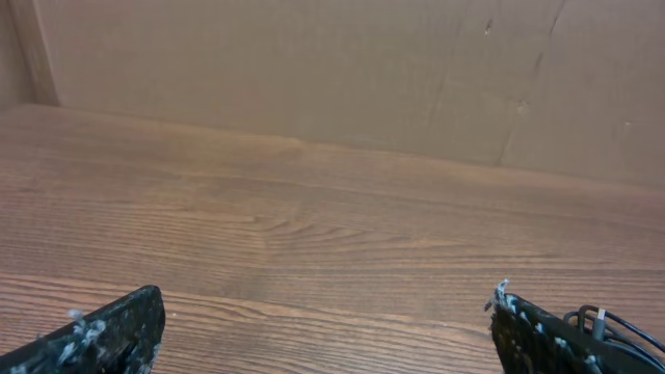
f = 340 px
Q: distance camera the spot at (606,208)
A: ~0.533 metres
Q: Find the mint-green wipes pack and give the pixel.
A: This image doesn't seem to have a mint-green wipes pack in it.
Q: Which is at a greater distance from the camera, the spot at (297,236) or the brown cardboard wall located at (343,72)?
A: The brown cardboard wall located at (343,72)
